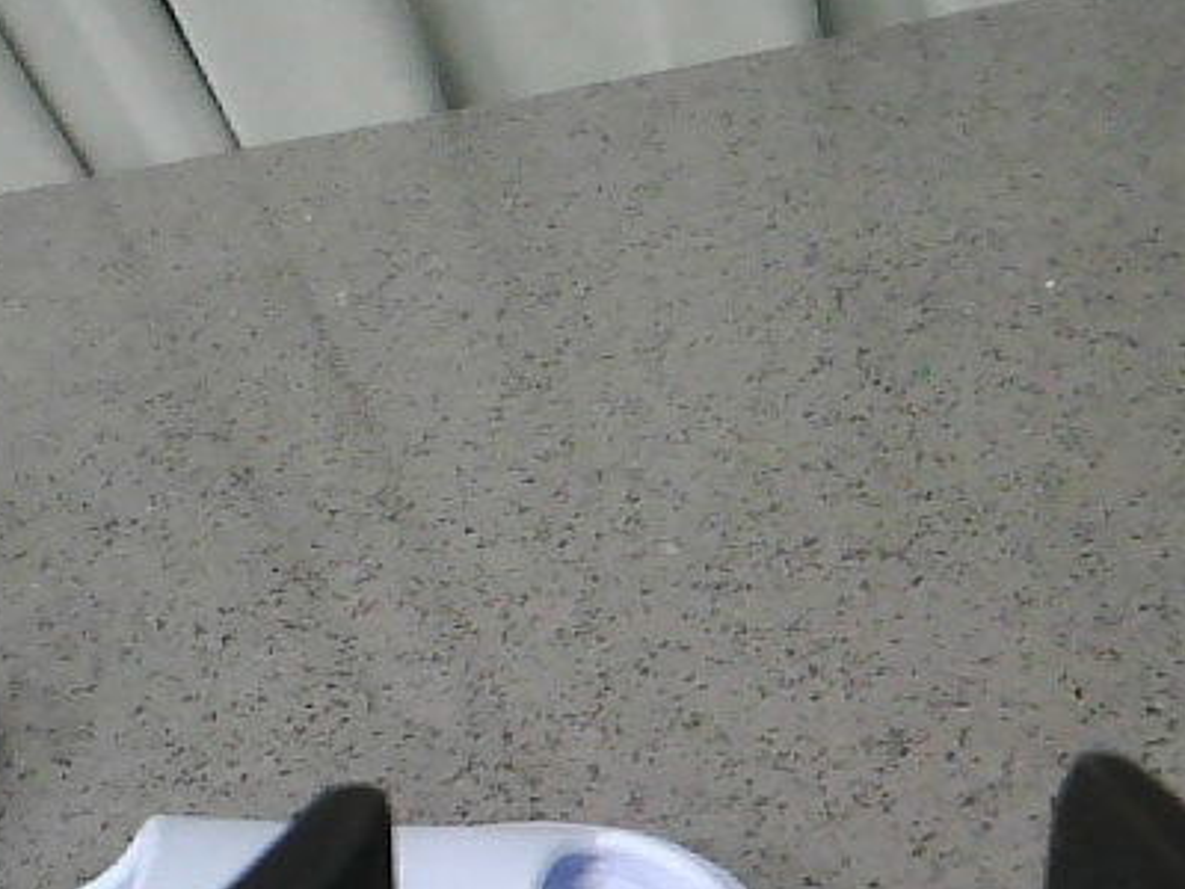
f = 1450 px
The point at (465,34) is 0.024 m above the floor.
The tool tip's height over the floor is 0.171 m.
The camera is 0.271 m above the floor.
